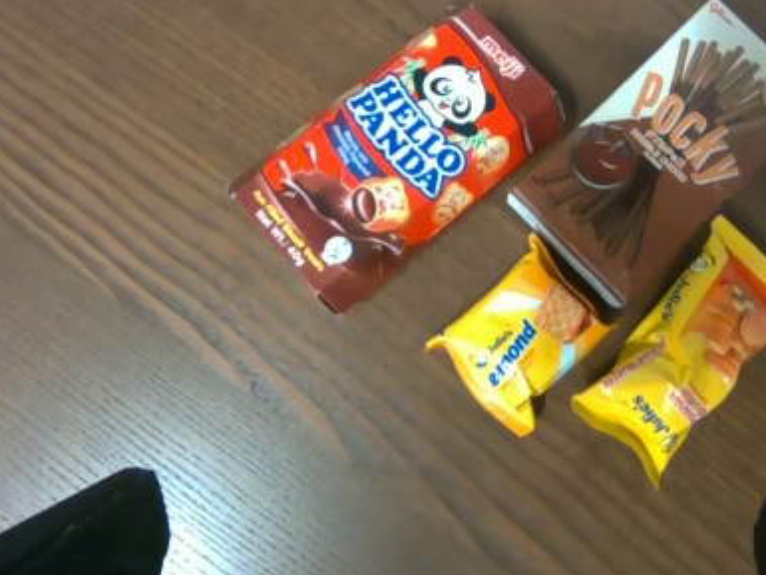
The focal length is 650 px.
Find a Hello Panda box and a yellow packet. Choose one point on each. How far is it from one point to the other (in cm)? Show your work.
Hello Panda box: pixel (379, 174), depth ≈ 28.3 cm
Yellow packet: pixel (727, 305), depth ≈ 29.8 cm
Offset across the image ≈ 16.9 cm
Depth offset = 29.8 − 28.3 = 1.5 cm
Straight-line distance = √(offset across the image² + depth offset²) = √(16.9² + 1.5²) = 17.0 cm
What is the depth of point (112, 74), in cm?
31.9
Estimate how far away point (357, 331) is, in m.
0.31
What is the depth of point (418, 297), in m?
0.32
